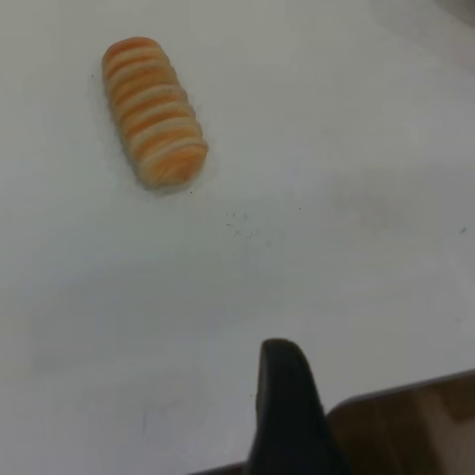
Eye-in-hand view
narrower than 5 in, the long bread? yes
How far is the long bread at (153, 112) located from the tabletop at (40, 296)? The long bread and the tabletop sit about 6.2 in from each other.
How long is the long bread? The estimate for the length of the long bread is 4.9 in.
